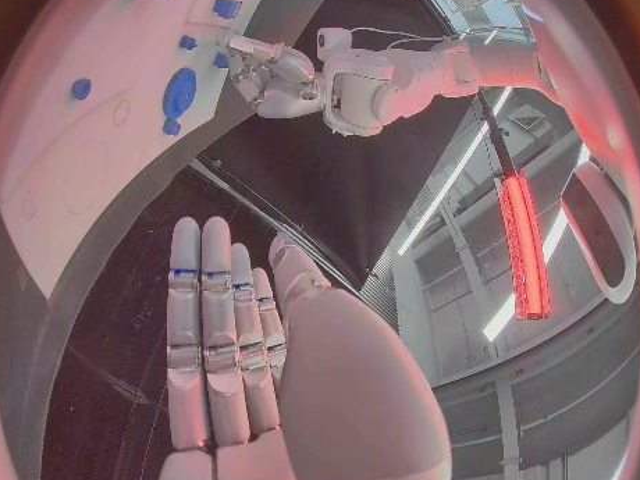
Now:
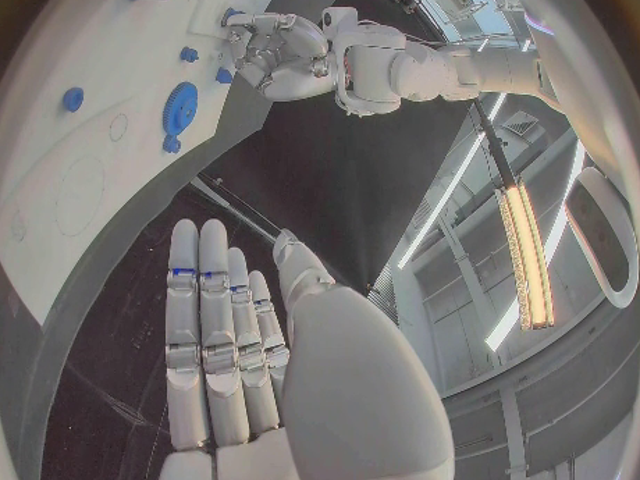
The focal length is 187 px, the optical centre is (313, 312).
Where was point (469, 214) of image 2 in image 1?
[471, 204]
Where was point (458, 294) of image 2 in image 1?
[458, 283]
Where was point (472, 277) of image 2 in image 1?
[472, 267]
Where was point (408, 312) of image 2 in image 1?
[407, 299]
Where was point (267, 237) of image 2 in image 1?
[266, 219]
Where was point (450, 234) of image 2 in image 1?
[451, 223]
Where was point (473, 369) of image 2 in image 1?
[470, 359]
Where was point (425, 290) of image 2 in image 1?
[425, 277]
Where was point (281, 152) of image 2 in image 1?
[281, 135]
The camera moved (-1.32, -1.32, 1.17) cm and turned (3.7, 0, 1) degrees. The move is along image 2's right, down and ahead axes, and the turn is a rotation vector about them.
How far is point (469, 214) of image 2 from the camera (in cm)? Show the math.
Match in image 1: (471, 204)
Lens distortion: too large to triangulate
Depth: about 224.6 cm
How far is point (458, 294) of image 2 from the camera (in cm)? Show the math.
Match in image 1: (458, 283)
Lens distortion: too large to triangulate
Depth: about 218.1 cm
